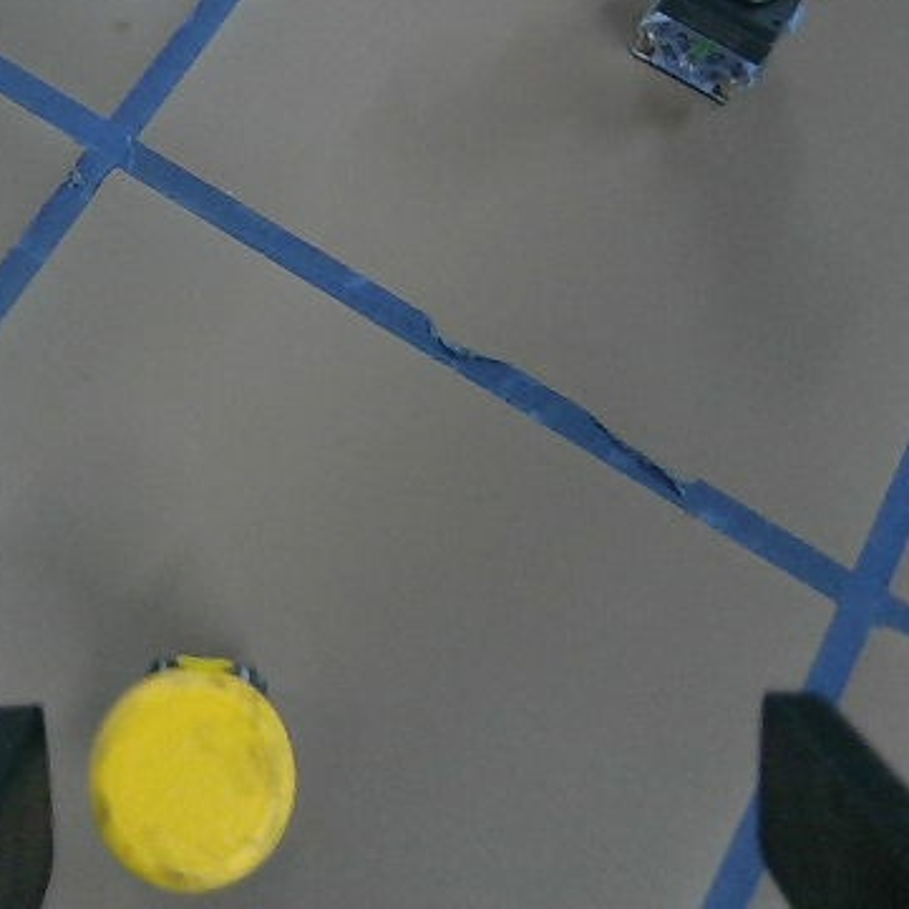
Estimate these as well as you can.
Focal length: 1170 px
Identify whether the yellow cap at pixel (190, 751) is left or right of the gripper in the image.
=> left
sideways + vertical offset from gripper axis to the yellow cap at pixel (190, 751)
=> left: 3.7 cm / down: 4.3 cm
